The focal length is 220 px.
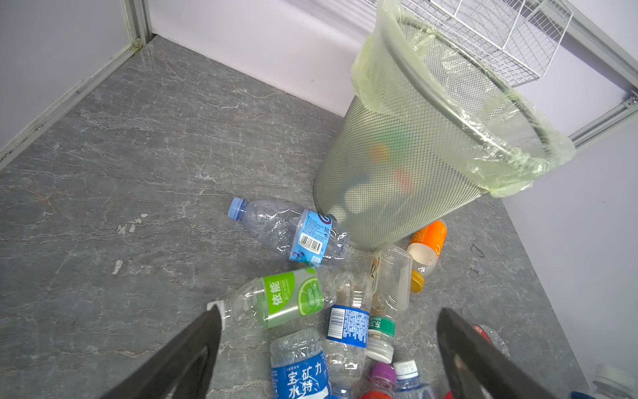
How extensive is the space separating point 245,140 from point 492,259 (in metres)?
0.675

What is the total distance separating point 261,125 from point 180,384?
1.578 ft

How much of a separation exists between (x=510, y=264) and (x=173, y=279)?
782 mm

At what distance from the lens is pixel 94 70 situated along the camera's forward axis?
40.9 cm

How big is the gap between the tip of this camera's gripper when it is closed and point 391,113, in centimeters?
21.8

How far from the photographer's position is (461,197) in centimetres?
27.6

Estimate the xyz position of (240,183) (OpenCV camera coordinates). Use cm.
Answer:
(-15.0, -2.2, 40.6)

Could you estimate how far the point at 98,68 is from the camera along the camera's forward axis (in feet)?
1.364

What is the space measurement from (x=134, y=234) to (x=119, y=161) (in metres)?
0.120

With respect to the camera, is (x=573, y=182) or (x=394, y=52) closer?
(x=394, y=52)

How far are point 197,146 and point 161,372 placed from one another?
41.2cm

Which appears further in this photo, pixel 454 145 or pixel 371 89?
pixel 371 89

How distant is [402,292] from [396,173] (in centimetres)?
18.6

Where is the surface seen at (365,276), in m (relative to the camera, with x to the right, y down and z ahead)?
(0.065, 0.116, 0.345)

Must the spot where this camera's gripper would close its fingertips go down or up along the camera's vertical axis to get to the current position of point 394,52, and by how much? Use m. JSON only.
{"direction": "up", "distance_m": 0.185}

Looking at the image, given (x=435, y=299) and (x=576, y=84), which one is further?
(x=576, y=84)

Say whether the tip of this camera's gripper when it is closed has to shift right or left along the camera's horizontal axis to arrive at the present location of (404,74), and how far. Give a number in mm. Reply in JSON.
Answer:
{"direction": "right", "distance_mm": 80}

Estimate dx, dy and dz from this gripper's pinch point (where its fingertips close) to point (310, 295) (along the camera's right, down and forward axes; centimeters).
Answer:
(-1.5, 7.2, 20.3)

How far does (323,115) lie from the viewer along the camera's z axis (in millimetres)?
614

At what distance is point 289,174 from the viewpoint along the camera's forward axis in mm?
463

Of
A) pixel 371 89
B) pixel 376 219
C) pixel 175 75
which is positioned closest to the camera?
pixel 371 89

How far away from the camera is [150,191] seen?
338 mm

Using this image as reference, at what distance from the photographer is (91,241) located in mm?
281

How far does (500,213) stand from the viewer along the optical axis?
29.05 inches

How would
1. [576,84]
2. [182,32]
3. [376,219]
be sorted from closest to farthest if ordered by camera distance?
[376,219] < [182,32] < [576,84]

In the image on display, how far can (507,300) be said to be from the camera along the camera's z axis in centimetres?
53.6

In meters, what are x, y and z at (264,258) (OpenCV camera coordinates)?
(-0.094, 0.092, 0.356)
